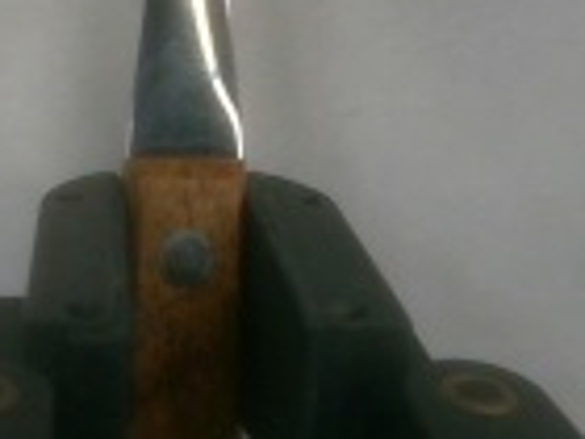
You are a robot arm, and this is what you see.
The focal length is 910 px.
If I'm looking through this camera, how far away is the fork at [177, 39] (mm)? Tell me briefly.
The camera is 89 millimetres from the fork at [177, 39].
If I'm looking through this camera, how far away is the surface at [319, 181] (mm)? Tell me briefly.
The camera is 129 millimetres from the surface at [319, 181].
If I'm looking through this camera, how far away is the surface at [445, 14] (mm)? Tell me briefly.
The camera is 134 millimetres from the surface at [445, 14].
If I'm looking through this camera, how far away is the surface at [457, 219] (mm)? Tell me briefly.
The camera is 133 millimetres from the surface at [457, 219].
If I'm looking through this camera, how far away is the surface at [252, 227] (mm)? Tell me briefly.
The camera is 86 millimetres from the surface at [252, 227].
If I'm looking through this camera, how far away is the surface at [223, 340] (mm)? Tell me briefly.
The camera is 86 millimetres from the surface at [223, 340].
